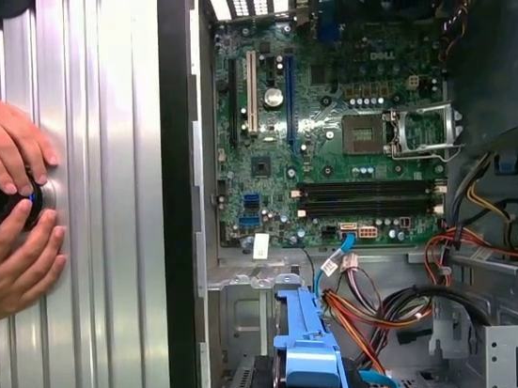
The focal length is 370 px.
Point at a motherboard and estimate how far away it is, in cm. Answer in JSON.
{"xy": [317, 168], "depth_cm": 40.5}
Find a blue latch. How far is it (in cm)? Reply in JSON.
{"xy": [309, 366], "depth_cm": 12.0}
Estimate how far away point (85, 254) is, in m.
0.437
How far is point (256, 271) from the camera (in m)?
0.331
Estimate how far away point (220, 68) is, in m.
0.407
